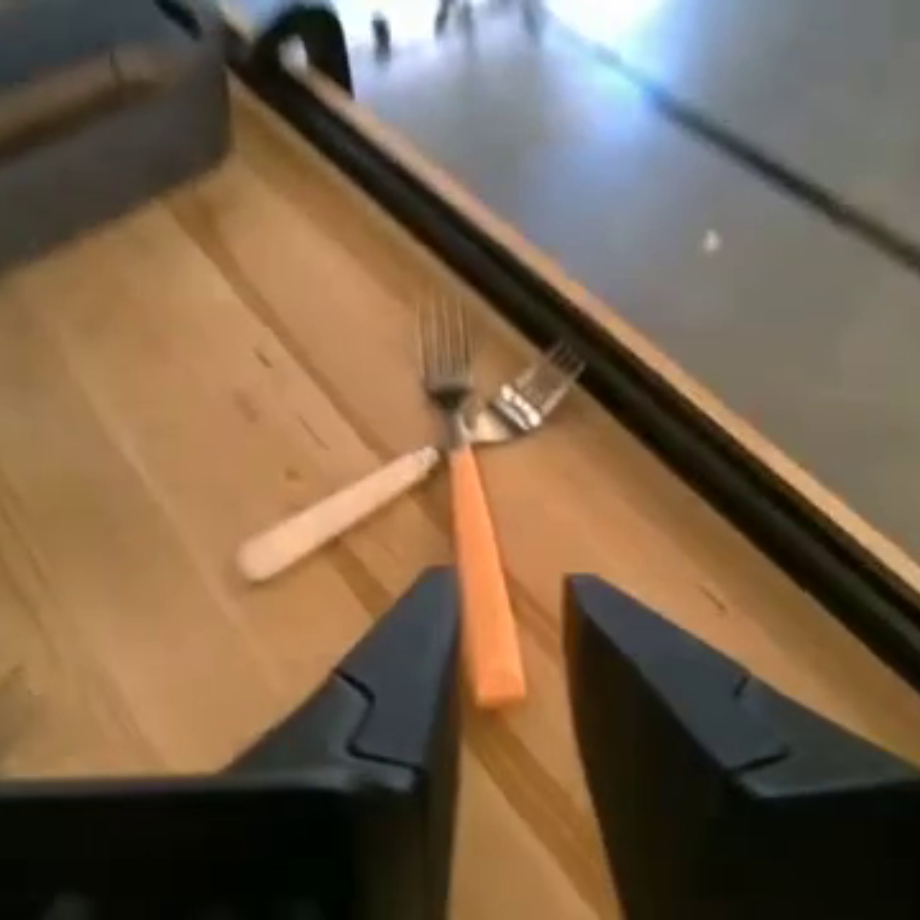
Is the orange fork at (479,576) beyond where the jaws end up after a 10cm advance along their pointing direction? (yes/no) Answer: yes
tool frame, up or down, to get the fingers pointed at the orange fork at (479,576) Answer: To aim directly at the orange fork at (479,576), the end effector must shift, in its own frame, down.
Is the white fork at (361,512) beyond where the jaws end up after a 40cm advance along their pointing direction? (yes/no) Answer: no
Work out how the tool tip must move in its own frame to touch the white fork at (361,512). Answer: In the end effector's own frame, reaching the white fork at (361,512) takes a move of 48mm left, 84mm down and 218mm forward.
